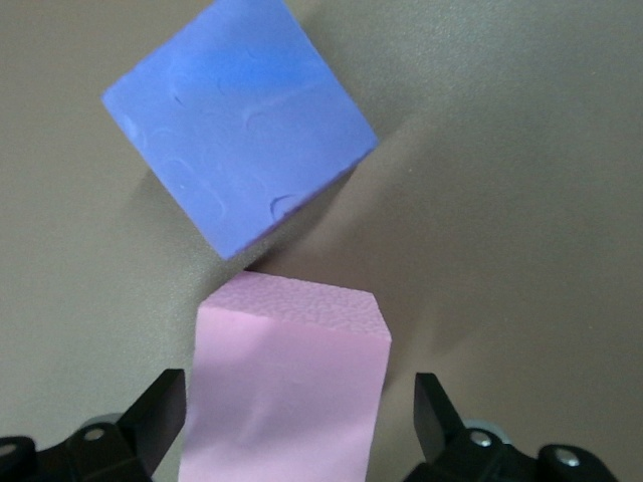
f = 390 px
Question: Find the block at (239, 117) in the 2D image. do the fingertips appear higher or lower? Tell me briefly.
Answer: In the 2D image, the fingertips appear lower than the block at (239, 117).

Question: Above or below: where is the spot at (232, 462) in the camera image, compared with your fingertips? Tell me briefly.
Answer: The spot at (232, 462) appears below the fingertips in the camera image.

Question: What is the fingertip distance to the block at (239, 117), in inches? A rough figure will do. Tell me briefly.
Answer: The Euclidean distance from the gripper fingertips to the block at (239, 117) is 4 inches.

